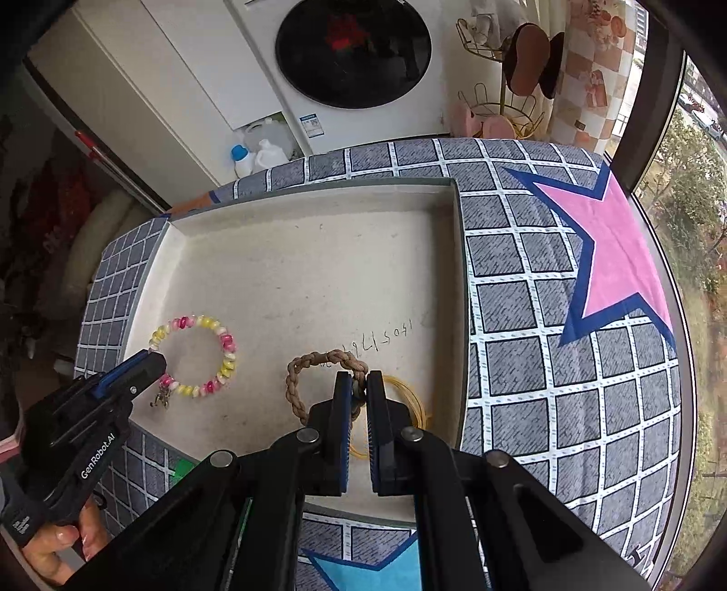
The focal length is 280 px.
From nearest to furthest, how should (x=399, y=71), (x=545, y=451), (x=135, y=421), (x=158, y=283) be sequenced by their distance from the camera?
(x=545, y=451) → (x=135, y=421) → (x=158, y=283) → (x=399, y=71)

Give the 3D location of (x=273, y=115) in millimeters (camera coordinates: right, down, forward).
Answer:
(-328, -779, 882)

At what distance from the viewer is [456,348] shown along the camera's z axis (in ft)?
0.504

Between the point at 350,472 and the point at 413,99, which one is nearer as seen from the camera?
the point at 350,472

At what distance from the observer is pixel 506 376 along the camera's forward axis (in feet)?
0.490

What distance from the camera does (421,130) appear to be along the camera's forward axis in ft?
3.022

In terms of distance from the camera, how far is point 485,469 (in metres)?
0.062

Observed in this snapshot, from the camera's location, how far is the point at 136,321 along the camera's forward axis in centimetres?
21.8

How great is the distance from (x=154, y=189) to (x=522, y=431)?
1192mm

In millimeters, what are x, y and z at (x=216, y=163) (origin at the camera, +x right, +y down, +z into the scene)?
(-503, -526, 813)

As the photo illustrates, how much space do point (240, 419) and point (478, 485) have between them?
6.65 inches

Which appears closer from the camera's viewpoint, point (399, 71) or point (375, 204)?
point (375, 204)

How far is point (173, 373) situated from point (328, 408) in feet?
0.634

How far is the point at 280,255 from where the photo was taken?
22.1 centimetres

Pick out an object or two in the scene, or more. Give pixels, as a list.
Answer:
- brown braided bracelet [318,368]
- yellow cord bracelet [411,396]

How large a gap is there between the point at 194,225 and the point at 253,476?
272mm

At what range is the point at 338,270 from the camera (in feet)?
0.660

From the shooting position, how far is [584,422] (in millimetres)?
123
